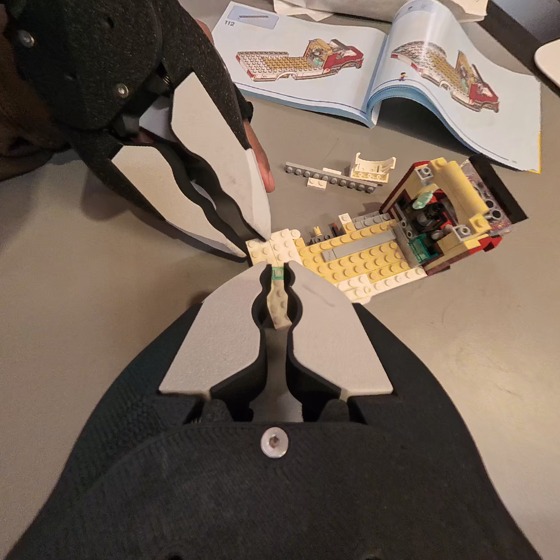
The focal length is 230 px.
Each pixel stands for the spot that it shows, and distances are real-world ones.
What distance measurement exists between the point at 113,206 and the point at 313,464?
0.23 meters

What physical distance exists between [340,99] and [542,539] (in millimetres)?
350

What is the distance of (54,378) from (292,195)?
0.22 meters

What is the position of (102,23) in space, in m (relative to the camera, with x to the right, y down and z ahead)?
(-0.077, -0.112, 0.103)

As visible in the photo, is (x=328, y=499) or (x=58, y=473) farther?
(x=58, y=473)

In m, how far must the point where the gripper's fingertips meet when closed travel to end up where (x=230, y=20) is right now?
0.31

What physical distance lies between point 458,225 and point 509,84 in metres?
0.25

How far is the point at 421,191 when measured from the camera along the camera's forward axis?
14.6 cm

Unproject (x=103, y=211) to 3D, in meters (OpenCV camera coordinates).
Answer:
(-0.146, -0.057, 0.193)

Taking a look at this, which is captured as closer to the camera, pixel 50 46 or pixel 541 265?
pixel 50 46

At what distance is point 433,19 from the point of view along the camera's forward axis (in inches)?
8.42

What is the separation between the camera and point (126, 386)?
0.07 metres

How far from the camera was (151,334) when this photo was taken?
0.17 m

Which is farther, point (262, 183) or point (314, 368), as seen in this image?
point (262, 183)

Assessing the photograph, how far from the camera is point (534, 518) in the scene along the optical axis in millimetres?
142

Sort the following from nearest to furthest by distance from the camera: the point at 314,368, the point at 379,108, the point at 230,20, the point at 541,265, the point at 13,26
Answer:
the point at 314,368 → the point at 13,26 → the point at 541,265 → the point at 379,108 → the point at 230,20

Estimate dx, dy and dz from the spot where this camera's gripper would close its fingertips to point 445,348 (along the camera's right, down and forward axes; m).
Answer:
(0.121, 0.058, 0.026)

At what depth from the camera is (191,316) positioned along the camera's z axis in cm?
8.9

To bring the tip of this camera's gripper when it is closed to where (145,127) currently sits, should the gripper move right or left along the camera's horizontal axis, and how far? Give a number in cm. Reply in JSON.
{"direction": "left", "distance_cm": 8.1}

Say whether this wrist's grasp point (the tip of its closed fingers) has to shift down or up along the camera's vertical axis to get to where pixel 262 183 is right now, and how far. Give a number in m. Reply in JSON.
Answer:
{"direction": "up", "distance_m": 0.049}

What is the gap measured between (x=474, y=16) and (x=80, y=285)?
18.43 inches

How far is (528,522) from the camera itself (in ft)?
0.46

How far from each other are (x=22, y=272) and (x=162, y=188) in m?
0.14

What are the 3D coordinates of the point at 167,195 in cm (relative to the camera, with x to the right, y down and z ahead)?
(-6.7, -5.1, 14.1)

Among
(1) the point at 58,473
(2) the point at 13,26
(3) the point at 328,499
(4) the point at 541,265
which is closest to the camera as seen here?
(3) the point at 328,499

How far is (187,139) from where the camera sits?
0.12m

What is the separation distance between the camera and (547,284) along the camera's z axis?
0.19m
